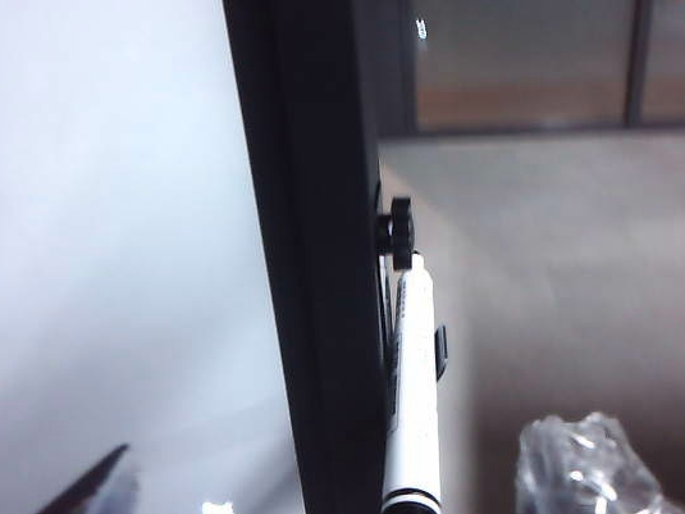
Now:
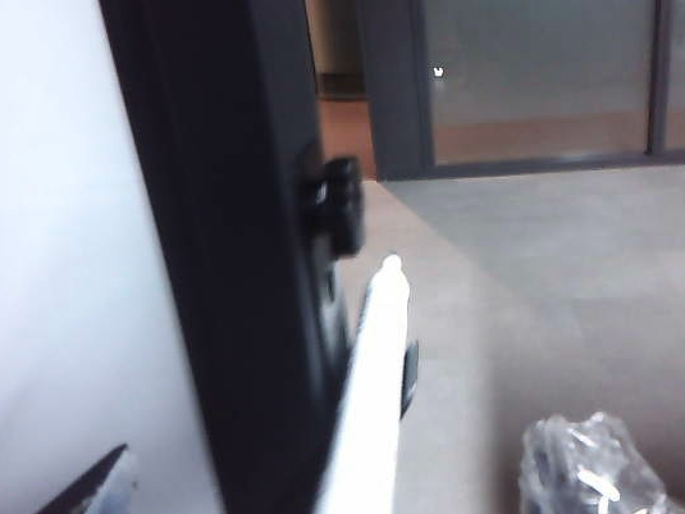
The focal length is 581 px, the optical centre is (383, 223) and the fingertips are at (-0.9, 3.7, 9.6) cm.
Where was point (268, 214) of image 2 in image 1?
[355, 243]
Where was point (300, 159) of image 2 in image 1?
[378, 203]
